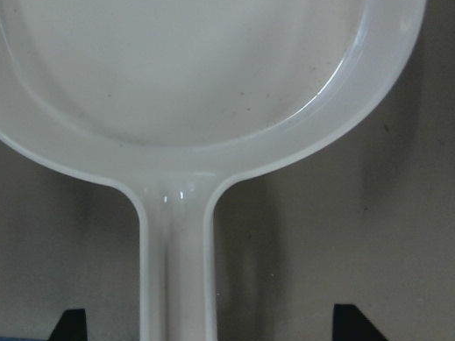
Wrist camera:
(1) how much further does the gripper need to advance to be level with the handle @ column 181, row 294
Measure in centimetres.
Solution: 3.9 centimetres.
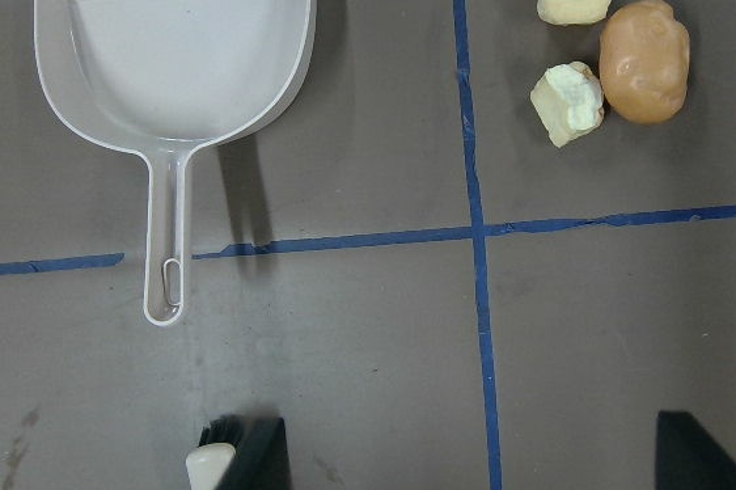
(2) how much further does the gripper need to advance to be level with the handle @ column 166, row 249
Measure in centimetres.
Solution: 29.6 centimetres.
